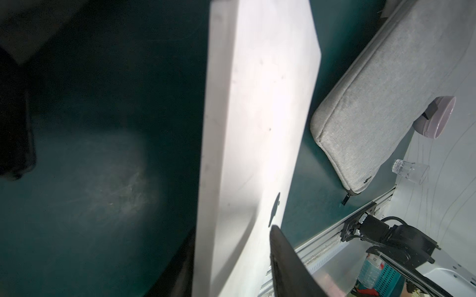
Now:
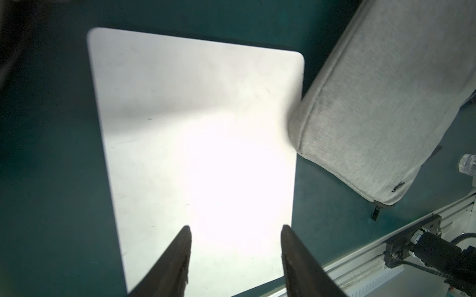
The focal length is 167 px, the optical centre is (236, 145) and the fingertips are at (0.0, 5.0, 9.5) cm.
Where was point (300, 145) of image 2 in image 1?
[321, 134]
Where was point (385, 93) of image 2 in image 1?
[383, 103]
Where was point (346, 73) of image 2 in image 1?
[366, 81]
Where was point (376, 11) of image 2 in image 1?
[395, 36]
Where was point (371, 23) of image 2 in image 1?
[390, 45]
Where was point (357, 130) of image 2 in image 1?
[360, 129]
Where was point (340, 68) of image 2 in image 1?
[363, 76]
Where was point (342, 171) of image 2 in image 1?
[341, 161]
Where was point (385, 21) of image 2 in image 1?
[399, 46]
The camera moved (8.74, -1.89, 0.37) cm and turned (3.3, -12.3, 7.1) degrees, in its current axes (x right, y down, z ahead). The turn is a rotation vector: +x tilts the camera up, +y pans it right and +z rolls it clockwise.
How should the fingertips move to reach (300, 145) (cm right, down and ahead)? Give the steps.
In image 1: (321, 134)
Lens distortion: small
Corrected for the turn = (321, 134) rotated by (-3.3, 12.3, -7.1) degrees = (370, 128)
Parallax in x = 370 - 300 = 70 px
Pixels from centre = 370 - 236 = 134 px
Depth = (focal length · move right - pixels from centre · move ahead) / parallax = (167 · 8.74 - 134 · 0.37) / 70 = (1459.58 - 49.58) / 70 = 1410 / 70 = 20.1 cm
Right of the camera = (x - centre x) · depth / focal length = (300 - 236) · 20.1 / 167 = 7.7 cm
Down from the camera = (y - centre y) · depth / focal length = (145 - 145) · 20.1 / 167 = 0.0 cm
Offset = (right, down, depth) - fingertips = (7.7, 0.0, 20.1) - (0.0, 5.0, 9.5) = (7.7, -5.0, 10.6) cm
Between the fingers? no
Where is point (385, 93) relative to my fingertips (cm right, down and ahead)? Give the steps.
In image 1: (383, 103)
Lens distortion: small
Corrected for the turn = (383, 103) rotated by (-3.3, 12.3, -7.1) degrees = (451, 79)
Parallax in x = 451 - 385 = 66 px
Pixels from centre = 451 - 236 = 215 px
Depth = (focal length · move right - pixels from centre · move ahead) / parallax = (167 · 8.74 - 215 · 0.37) / 66 = (1459.58 - 79.55) / 66 = 1380.03 / 66 = 20.9 cm
Right of the camera ≈ 18.8 cm
Down from the camera ≈ -6.1 cm
Offset = (right, down, depth) - fingertips = (18.8, -6.1, 20.9) - (0.0, 5.0, 9.5) = (18.8, -11.1, 11.4) cm
Between the fingers? no
